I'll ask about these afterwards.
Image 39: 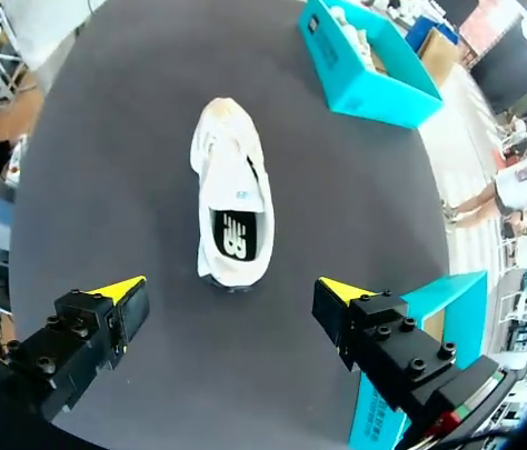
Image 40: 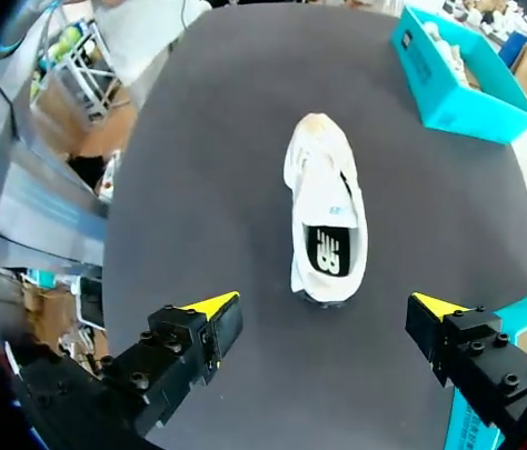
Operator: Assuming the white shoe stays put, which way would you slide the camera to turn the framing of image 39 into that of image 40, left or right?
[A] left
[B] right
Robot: [A]
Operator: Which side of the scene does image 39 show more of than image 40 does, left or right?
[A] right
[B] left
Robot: [A]
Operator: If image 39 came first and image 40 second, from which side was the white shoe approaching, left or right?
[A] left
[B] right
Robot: [A]
